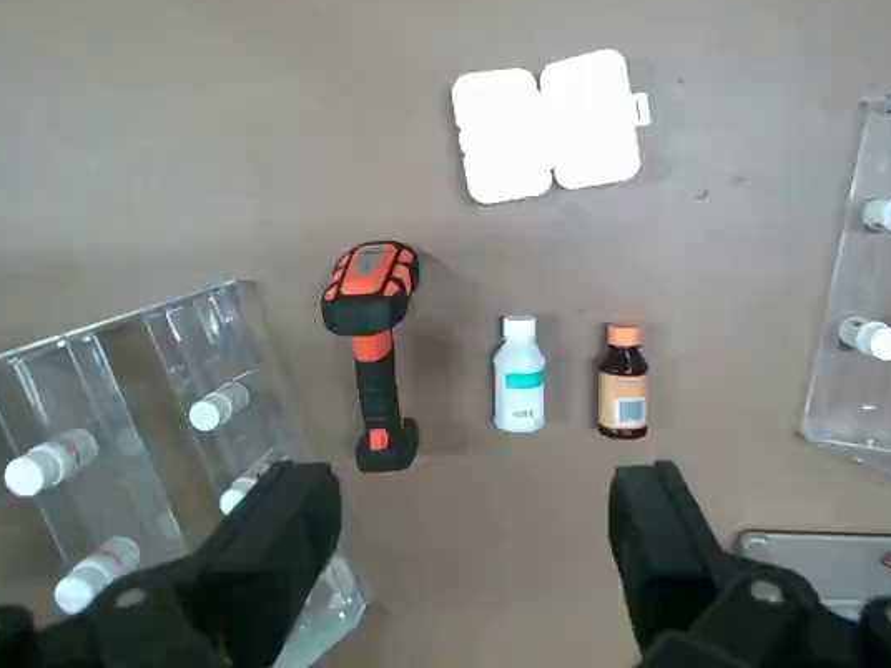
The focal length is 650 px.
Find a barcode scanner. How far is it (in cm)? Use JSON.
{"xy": [371, 353], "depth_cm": 50.5}
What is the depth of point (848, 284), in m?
0.578
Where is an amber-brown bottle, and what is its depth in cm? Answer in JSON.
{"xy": [624, 384], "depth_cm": 55.6}
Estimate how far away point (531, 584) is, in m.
0.628
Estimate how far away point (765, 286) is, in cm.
58.1
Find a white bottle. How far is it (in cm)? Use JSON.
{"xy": [516, 374], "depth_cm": 55.8}
